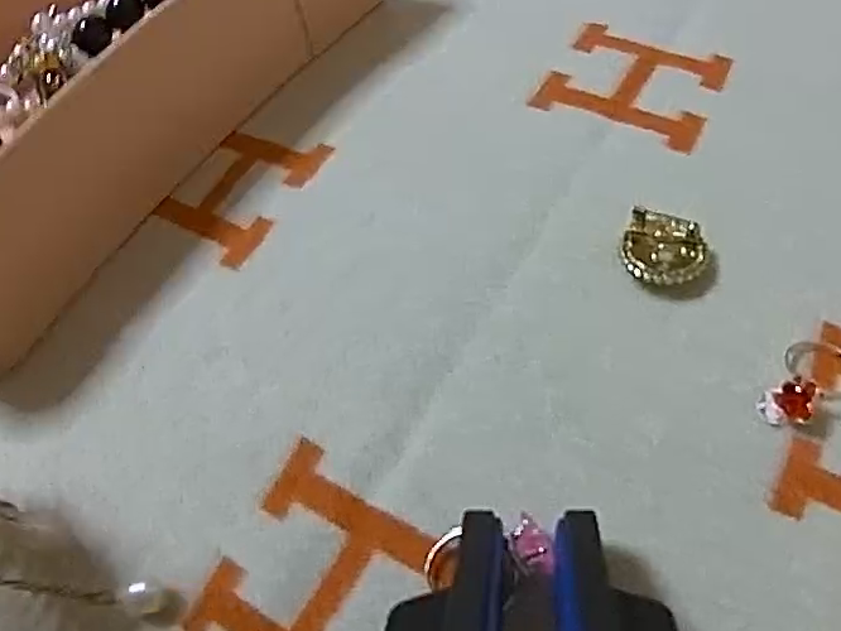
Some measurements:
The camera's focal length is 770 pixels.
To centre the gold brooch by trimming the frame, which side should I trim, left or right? Left
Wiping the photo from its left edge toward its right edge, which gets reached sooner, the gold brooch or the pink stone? The pink stone
